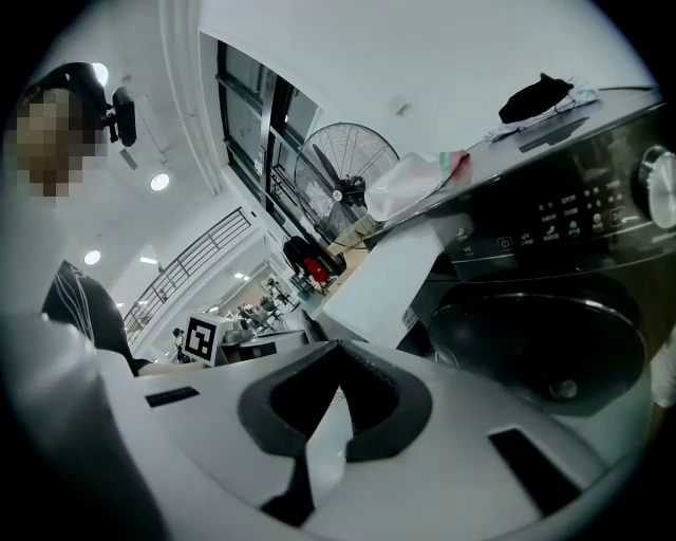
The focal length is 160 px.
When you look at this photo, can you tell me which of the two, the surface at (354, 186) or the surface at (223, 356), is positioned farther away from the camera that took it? surface at (354, 186)
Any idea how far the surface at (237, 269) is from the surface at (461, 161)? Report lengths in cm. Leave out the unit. 585
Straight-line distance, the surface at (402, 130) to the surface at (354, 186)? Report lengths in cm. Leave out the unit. 43
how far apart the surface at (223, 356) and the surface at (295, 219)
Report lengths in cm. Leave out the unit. 347
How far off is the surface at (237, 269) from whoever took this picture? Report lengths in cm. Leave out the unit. 481
